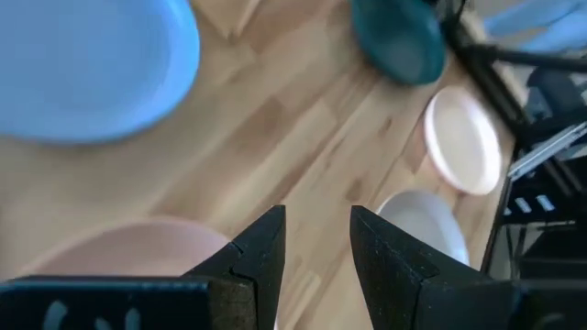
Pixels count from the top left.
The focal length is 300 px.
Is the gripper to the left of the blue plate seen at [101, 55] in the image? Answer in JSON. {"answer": false}
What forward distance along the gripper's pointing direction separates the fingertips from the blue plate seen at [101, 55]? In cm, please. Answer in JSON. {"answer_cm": 17.8}
